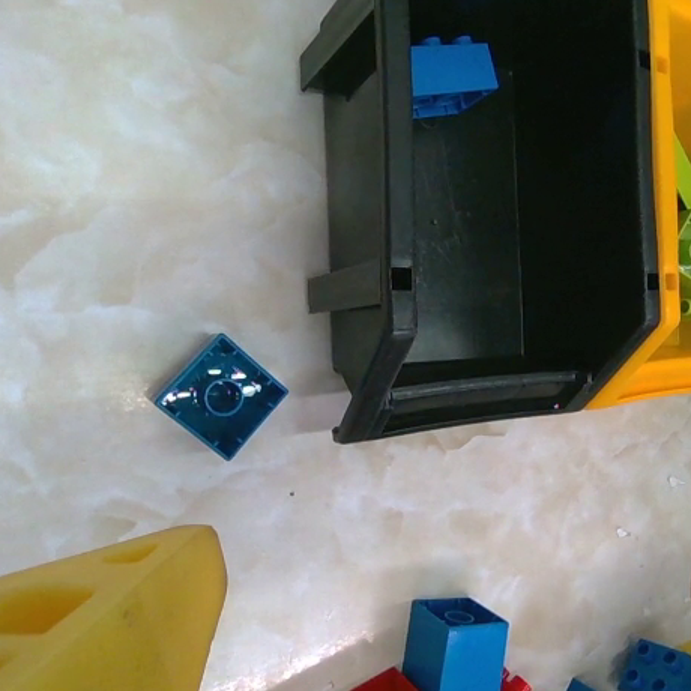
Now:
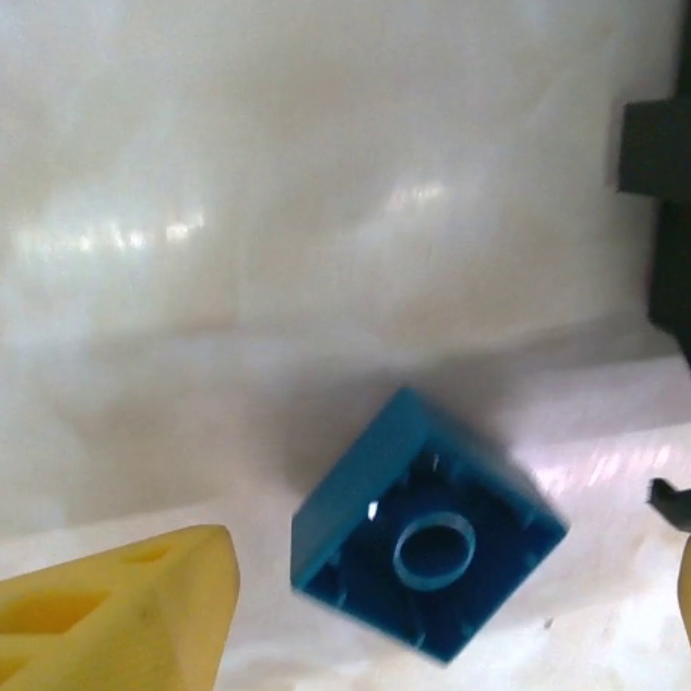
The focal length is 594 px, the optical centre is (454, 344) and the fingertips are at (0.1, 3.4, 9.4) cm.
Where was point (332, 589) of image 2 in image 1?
[173, 409]
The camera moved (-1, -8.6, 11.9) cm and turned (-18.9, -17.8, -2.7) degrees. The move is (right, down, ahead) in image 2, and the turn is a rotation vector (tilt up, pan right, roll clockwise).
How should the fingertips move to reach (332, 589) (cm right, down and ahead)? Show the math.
In image 1: (173, 409)
Lens distortion: small
Without the rotation = (173, 409) rotated by (18.9, 17.8, 2.7) degrees = (375, 204)
Disparity in y = 204 − 589 = -385 px
Pixels from centre = 204 − 344 = -140 px
Depth = (focal length × move down − pixels from centre × move ahead) / disparity = (594 × (-8.6) − (-140) × 11.9) / (-385) = (-5108.4 − (-1666)) / (-385) = -3442.4 / (-385) = 8.9 cm
Right of the camera = (x − centre x) × depth / focal length = (332 − 454) × 8.9 / 594 = -1.8 cm
Down from the camera = (y − centre y) × depth / focal length = (589 − 344) × 8.9 / 594 = 3.7 cm
Offset = (right, down, depth) − fingertips = (-1.8, 3.7, 8.9) − (0.1, 3.4, 9.4) = (-1.9, 0.3, -0.5) cm
Between the fingers? yes
